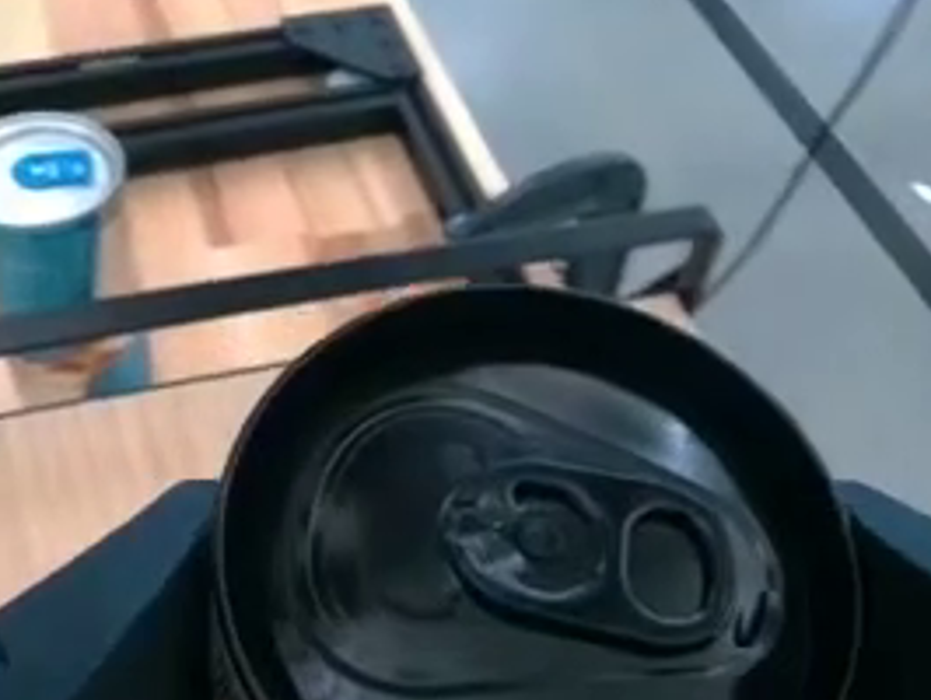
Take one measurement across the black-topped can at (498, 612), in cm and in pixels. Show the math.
True size: about 5.3 cm
Endpoints: (218, 612), (855, 612)
Size in pixels = 855 - 218 = 637 px
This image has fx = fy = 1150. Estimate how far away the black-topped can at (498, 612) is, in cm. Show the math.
Distance = focal length * true size / size in pixels = 1150 * 5.3 / 637 = 9.6 cm
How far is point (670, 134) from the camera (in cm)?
188.3
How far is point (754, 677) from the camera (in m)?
0.095
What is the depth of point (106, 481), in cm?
27.1
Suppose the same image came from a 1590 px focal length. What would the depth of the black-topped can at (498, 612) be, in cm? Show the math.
Distance = focal length * true size / size in pixels = 1590 * 5.3 / 637 = 13.2 cm
